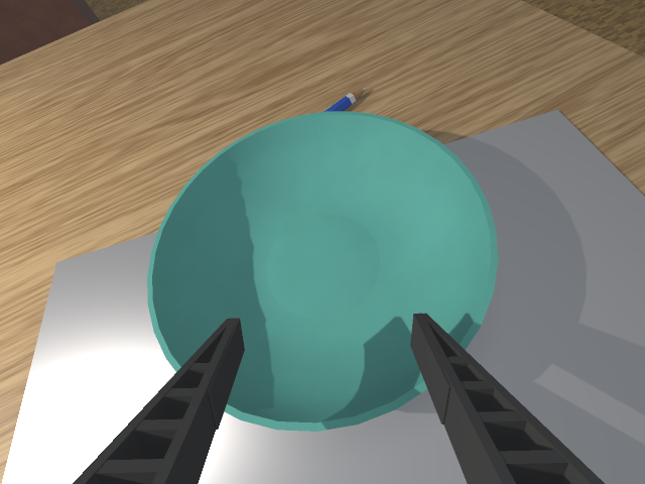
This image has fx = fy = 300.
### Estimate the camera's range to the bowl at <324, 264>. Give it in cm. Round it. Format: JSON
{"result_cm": 20}

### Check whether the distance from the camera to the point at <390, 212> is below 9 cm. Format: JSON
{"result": false}

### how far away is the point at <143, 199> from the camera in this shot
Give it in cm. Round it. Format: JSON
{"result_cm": 28}

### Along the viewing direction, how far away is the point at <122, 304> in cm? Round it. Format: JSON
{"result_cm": 22}

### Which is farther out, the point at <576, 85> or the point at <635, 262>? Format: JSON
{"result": "point at <576, 85>"}

